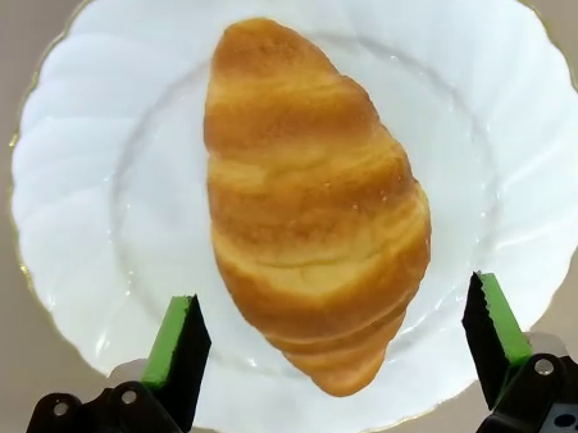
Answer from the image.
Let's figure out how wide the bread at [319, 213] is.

My estimate is 67 millimetres.

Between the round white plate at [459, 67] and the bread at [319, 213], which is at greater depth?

The round white plate is deeper.

